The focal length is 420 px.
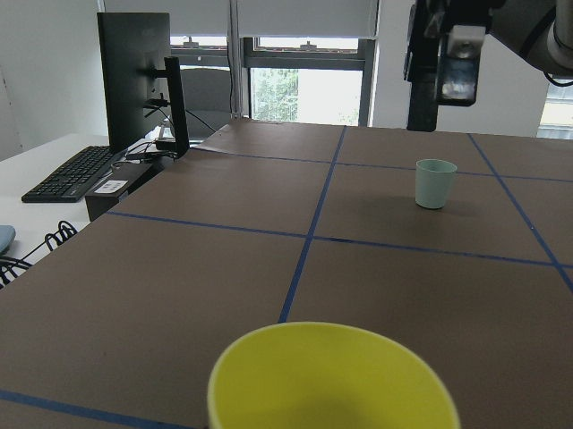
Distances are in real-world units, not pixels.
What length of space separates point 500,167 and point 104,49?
3.225ft

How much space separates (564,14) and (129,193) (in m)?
0.906

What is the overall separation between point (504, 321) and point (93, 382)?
49.8 cm

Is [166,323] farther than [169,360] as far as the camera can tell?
Yes

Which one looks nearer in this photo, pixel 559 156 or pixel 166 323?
pixel 166 323

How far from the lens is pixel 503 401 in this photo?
1.397 ft

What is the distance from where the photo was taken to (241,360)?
0.494 ft

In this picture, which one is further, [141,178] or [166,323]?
[141,178]

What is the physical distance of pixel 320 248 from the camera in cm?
69.2

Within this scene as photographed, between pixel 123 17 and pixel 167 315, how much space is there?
2.530ft

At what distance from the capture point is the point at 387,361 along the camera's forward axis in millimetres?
156

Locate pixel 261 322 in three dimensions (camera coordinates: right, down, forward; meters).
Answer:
(-0.031, 0.135, 0.528)

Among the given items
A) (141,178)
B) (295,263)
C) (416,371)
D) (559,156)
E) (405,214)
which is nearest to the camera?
(416,371)

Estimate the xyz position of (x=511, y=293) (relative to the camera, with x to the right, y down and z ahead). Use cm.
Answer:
(32.1, 11.1, 59.2)

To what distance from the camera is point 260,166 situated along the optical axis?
1035 mm

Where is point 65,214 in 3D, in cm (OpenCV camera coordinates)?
(-52.9, -0.5, 99.5)

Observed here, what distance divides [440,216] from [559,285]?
24.4 cm

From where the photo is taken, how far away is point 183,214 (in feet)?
2.599

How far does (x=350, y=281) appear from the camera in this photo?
60.8cm

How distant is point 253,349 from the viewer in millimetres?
155

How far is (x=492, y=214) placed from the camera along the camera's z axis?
822mm

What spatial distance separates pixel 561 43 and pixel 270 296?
434 millimetres

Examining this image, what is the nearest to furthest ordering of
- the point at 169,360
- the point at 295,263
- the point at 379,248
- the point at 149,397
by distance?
the point at 149,397
the point at 169,360
the point at 295,263
the point at 379,248
